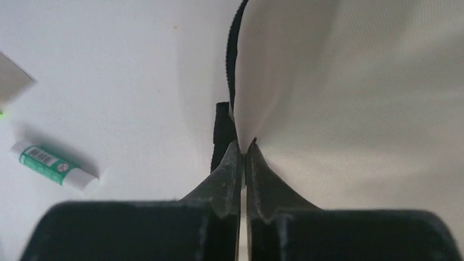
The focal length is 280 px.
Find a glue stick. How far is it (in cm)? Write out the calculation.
Pixel: (32, 156)
Endpoints: (14, 145), (93, 189)
Size in pixels = √((93 - 14)² + (189 - 145)²) = 90 px
Real size ≈ 8.4 cm
Distance from the camera = focal length × real size / size in pixels = 280 × 8.4 / 90 = 26.1 cm
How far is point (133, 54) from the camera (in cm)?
21.4
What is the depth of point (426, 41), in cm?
15.5
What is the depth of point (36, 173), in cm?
27.7
